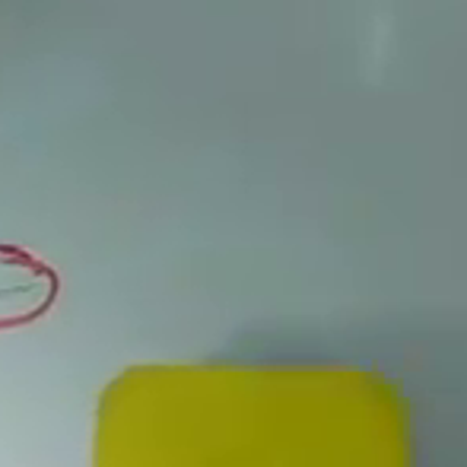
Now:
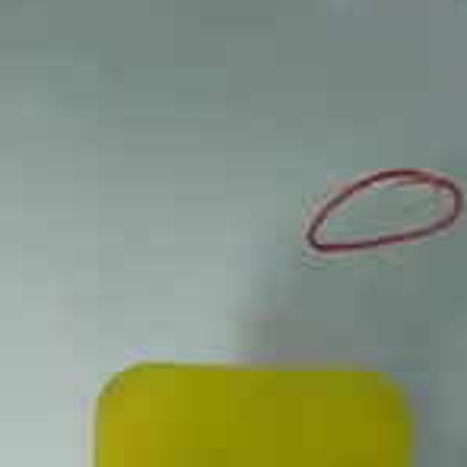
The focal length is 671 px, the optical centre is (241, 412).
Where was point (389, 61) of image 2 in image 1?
[57, 113]
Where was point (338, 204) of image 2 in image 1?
out of view
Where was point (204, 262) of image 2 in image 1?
out of view
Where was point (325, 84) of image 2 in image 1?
out of view
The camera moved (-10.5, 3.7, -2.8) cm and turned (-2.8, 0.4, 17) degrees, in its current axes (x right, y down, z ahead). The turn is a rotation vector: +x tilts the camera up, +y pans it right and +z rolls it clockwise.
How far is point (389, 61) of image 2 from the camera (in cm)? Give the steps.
In image 1: (57, 113)
Lens distortion: too large to triangulate
Depth by eye ~ 16.6 cm
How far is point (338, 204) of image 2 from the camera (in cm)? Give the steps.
In image 1: out of view, so can't triangulate
Depth by eye ~ 16.7 cm
